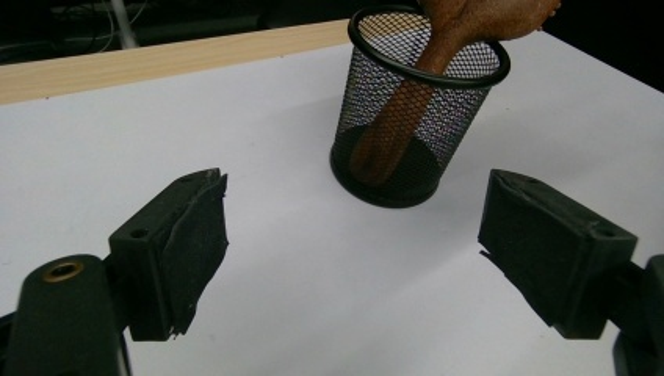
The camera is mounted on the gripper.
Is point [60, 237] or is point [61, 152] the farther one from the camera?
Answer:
Between point [60, 237] and point [61, 152], the object deeper in the scene is point [61, 152].
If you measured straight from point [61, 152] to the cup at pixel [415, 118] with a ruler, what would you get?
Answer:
Measured point to point, point [61, 152] and the cup at pixel [415, 118] are 9.1 in apart.
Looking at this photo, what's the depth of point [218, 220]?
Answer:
From the look of it, point [218, 220] is 3.7 in from the camera.
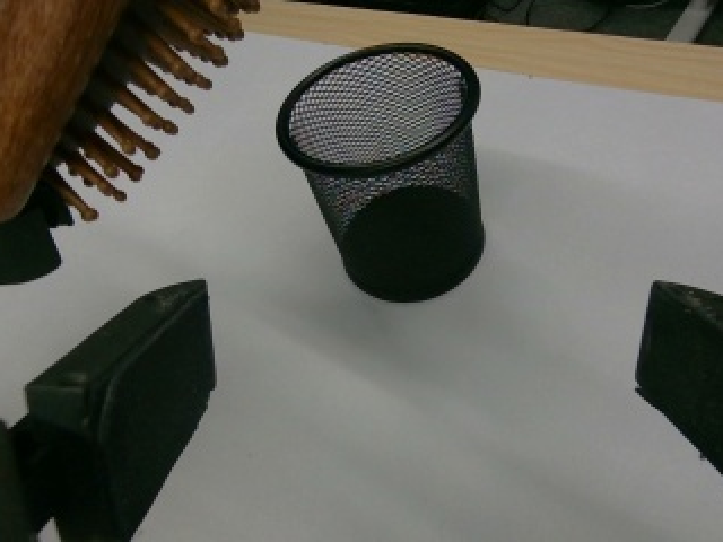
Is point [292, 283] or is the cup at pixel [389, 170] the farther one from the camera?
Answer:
Between point [292, 283] and the cup at pixel [389, 170], the object deeper in the scene is point [292, 283].
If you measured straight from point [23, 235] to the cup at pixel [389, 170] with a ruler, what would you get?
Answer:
Measured point to point, point [23, 235] and the cup at pixel [389, 170] are 4.7 in apart.
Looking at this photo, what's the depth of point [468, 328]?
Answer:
From the look of it, point [468, 328] is 9.6 in from the camera.
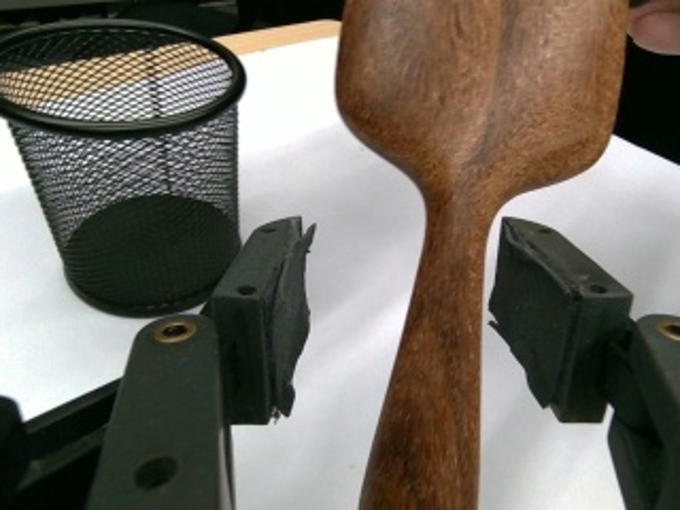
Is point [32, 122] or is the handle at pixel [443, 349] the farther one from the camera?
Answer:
Between point [32, 122] and the handle at pixel [443, 349], the object deeper in the scene is point [32, 122].
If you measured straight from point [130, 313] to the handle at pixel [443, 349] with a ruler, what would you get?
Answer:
Measured point to point, point [130, 313] and the handle at pixel [443, 349] are 6.1 in apart.
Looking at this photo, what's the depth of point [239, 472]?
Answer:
From the look of it, point [239, 472] is 6.8 in from the camera.
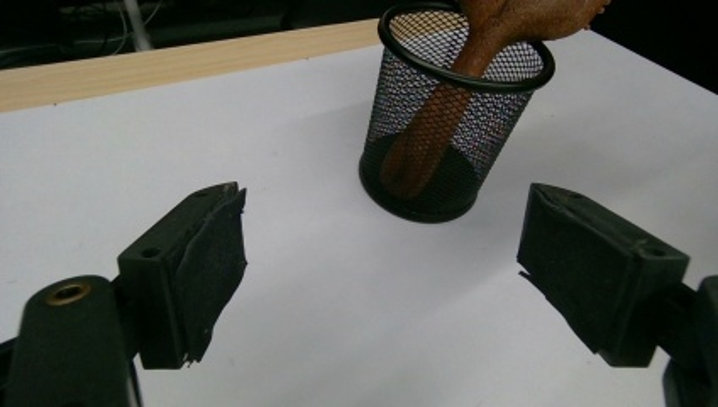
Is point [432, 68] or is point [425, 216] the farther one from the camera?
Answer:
Between point [432, 68] and point [425, 216], the object deeper in the scene is point [425, 216].
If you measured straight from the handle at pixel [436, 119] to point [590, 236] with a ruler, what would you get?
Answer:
Measured point to point, the handle at pixel [436, 119] and point [590, 236] are 4.4 in apart.
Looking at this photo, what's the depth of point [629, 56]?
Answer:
From the look of it, point [629, 56] is 17.5 in from the camera.
